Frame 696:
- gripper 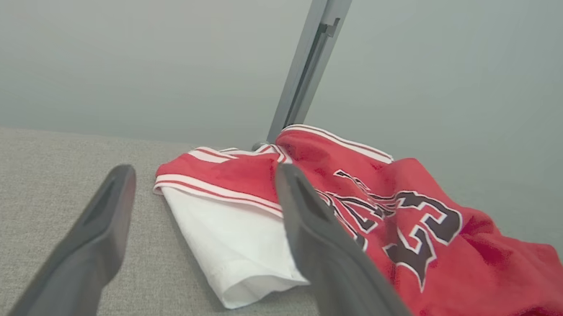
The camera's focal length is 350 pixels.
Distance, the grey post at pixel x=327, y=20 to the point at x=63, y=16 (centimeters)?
44.7
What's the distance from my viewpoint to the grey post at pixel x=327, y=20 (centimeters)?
65.7
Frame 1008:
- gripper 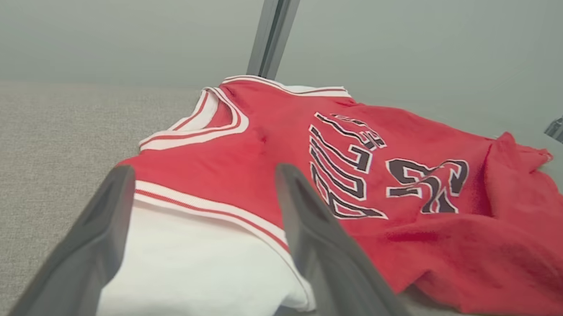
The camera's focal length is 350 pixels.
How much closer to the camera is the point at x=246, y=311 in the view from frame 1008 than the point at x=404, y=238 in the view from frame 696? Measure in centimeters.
9.2
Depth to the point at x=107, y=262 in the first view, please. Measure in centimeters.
7.4
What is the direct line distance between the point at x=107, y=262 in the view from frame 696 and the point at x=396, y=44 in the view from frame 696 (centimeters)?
73.9
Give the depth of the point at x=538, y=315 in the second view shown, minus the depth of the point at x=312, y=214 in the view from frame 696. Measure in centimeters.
15.8
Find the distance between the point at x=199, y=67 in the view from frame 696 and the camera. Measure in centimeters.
60.6
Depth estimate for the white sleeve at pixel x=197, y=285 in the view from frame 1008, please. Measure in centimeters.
16.4
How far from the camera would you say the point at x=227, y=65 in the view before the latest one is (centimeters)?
62.4
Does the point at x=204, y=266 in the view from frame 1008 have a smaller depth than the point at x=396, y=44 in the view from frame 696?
yes
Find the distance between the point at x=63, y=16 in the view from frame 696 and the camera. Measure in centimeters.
48.3
